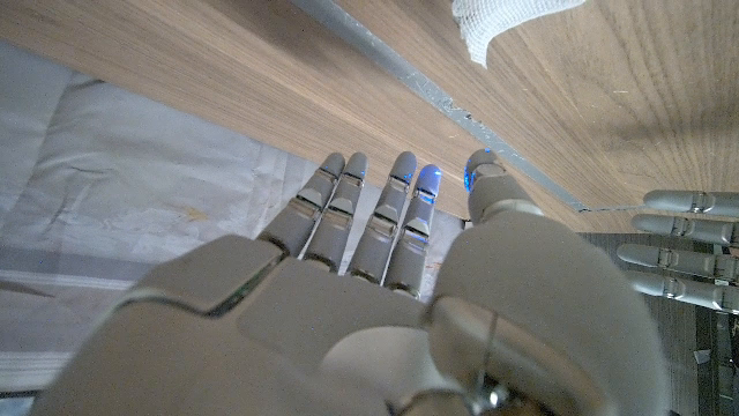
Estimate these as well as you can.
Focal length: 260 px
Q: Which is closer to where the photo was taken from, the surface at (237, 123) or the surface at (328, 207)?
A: The surface at (328, 207).
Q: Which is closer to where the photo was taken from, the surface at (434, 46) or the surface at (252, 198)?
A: The surface at (434, 46).
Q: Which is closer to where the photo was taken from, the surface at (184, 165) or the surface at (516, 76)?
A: The surface at (516, 76).
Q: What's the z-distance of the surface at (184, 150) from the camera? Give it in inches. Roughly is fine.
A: 13 inches.
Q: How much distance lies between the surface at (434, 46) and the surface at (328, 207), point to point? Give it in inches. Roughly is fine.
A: 5 inches.
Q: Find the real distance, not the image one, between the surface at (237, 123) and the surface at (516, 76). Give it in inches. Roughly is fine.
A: 12 inches.
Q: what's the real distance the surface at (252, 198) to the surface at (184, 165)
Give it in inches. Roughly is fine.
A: 3 inches.
